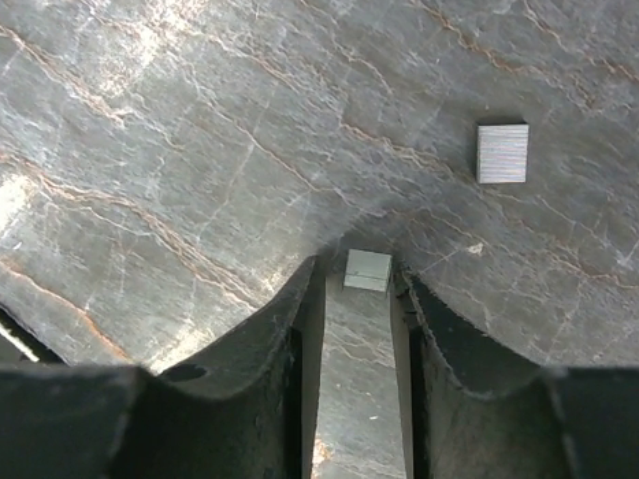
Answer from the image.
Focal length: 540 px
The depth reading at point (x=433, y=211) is 14.4 centimeters.
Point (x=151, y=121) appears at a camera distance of 14.4 centimeters.
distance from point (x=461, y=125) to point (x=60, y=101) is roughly 10.6 centimeters
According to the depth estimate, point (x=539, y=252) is 14.5 centimeters from the camera.
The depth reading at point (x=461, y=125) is 13.4 centimeters.
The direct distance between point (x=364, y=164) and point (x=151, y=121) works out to 5.8 centimeters.
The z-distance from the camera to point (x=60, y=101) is 14.5 centimeters.
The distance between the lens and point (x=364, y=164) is 14.1 centimeters.
